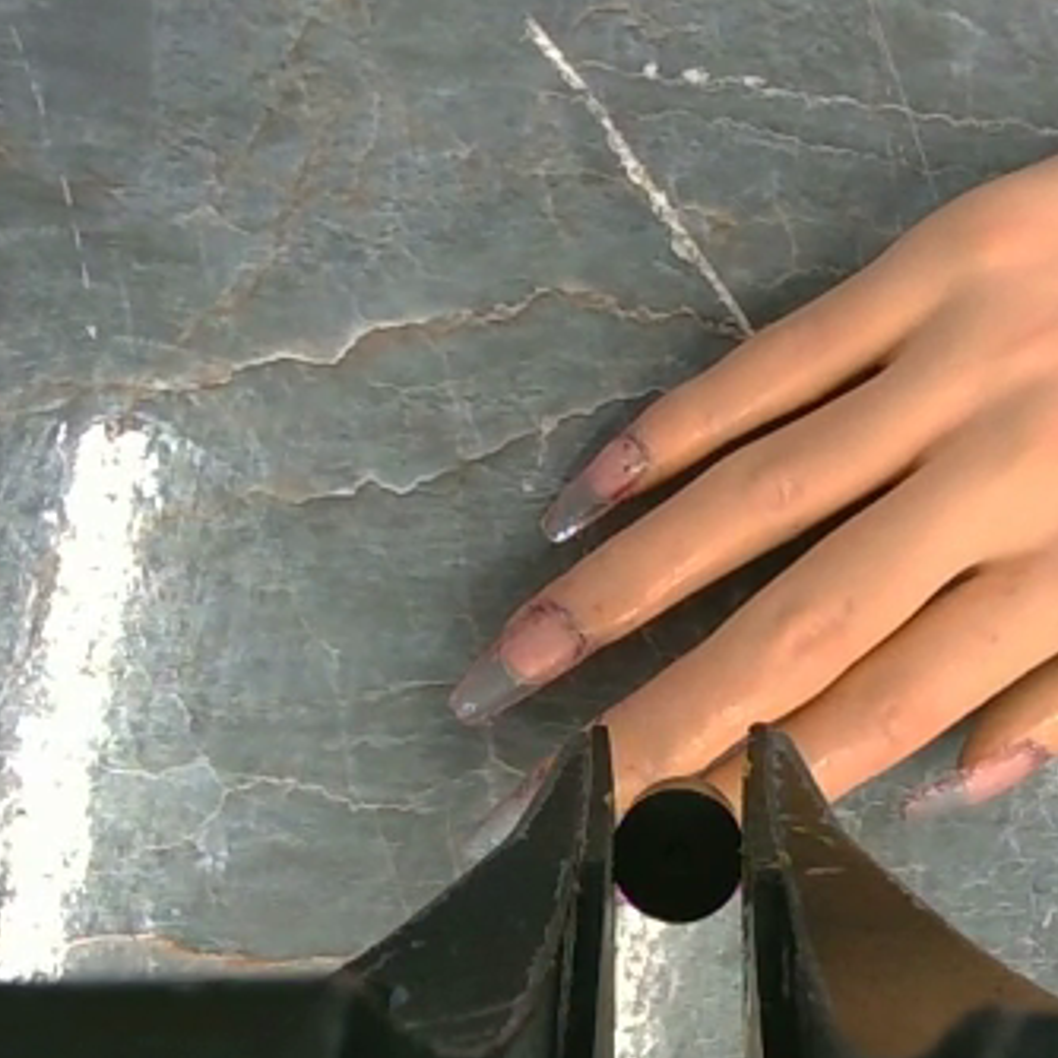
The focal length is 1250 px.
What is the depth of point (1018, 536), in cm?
18.8
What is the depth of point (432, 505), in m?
0.193
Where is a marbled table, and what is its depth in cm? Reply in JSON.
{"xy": [150, 226], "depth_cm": 17.8}
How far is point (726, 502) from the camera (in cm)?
18.7
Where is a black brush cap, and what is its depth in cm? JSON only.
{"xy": [679, 853], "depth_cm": 14.9}
